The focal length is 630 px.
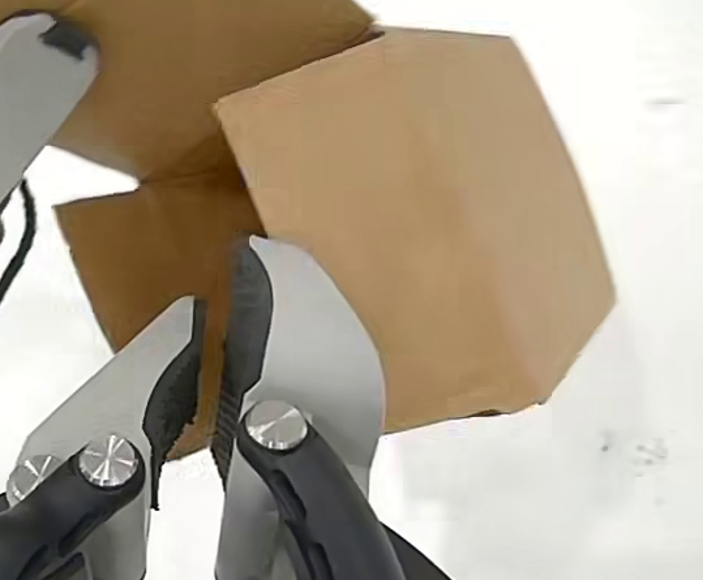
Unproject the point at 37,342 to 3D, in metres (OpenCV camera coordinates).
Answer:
(-0.206, 0.039, 0.370)

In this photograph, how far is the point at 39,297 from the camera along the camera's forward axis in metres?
0.383

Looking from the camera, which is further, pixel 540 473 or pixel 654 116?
pixel 654 116

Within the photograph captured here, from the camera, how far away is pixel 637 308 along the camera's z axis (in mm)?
309

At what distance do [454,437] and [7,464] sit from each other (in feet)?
0.844

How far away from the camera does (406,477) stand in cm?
29.9

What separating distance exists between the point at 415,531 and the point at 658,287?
0.152 m

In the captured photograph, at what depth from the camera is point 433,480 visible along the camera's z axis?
11.68 inches

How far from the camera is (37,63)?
107 millimetres

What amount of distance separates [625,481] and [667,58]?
0.686 feet

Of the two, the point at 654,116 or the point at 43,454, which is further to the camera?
the point at 654,116

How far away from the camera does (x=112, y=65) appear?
125 mm

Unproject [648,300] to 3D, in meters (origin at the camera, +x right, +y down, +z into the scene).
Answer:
(0.124, 0.007, 0.309)

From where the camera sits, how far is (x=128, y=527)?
82 mm

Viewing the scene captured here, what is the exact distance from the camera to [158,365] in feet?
0.328
